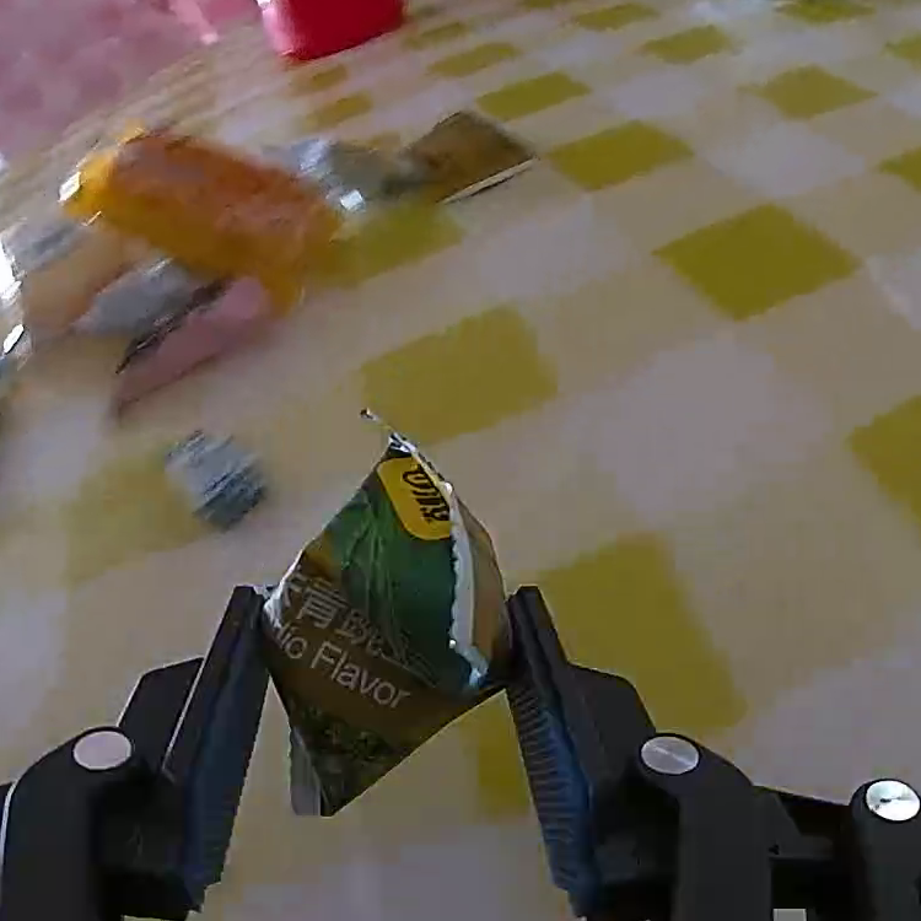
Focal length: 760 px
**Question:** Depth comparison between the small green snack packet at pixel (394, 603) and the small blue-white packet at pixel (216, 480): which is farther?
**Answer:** The small blue-white packet

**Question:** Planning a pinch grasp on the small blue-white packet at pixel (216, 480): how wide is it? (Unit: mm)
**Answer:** 25 mm

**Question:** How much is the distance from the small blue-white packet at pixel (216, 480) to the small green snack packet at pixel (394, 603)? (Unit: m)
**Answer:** 0.135 m

